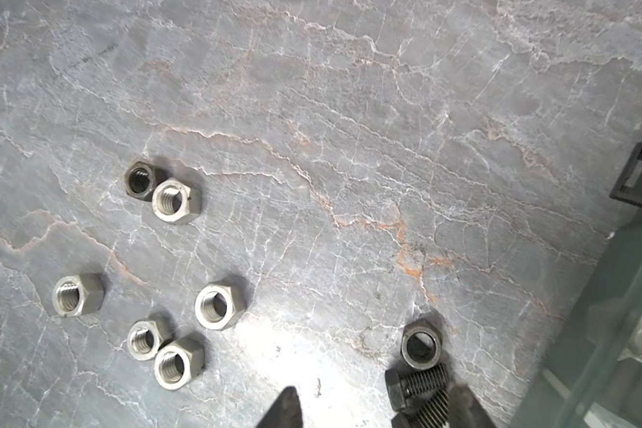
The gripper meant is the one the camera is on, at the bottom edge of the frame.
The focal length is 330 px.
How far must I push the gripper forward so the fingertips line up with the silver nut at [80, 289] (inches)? 3.9 inches
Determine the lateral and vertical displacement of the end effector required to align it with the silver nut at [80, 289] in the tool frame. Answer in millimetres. Left 178 millimetres and down 37 millimetres
